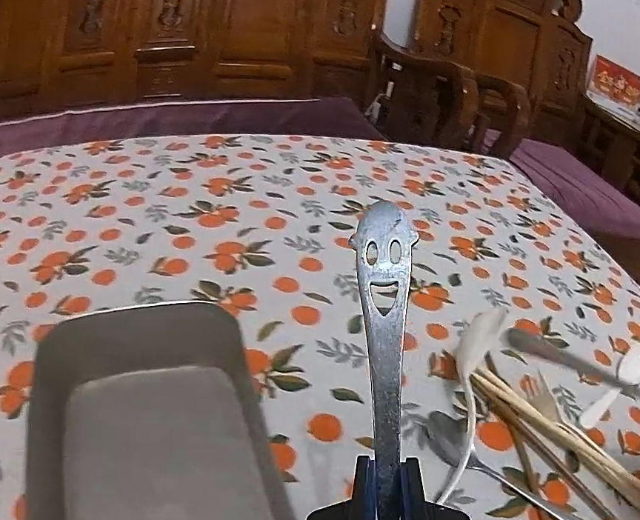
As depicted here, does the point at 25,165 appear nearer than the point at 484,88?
Yes

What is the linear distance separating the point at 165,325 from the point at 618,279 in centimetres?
53.5

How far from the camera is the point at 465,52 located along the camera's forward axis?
4.324ft

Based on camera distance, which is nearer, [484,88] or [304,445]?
[304,445]

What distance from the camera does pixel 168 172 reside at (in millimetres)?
529

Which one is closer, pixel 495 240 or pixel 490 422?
pixel 490 422

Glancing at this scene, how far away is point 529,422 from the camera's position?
0.942ft

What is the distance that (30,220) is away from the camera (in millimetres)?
419

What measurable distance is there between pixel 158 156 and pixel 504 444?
51.8 centimetres

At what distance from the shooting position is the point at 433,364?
0.326 metres

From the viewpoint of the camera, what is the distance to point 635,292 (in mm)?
487

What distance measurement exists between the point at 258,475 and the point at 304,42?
4.003 feet

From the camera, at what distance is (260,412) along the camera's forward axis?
244mm

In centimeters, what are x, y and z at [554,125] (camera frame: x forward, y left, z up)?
(146.3, -81.9, 53.2)

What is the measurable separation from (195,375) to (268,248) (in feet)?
0.540

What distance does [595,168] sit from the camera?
1372 mm

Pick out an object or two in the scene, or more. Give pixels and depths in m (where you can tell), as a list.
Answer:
- smiley-handled spoon (386, 299)
- plastic spoon (482, 336): 0.350 m
- metal spoon (464, 447): 0.266 m
- carved bench (167, 10): 1.071 m
- desk (241, 210): 0.470 m
- grey tray (138, 418): 0.251 m

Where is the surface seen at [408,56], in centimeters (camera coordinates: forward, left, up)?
(99.9, -18.9, 49.3)
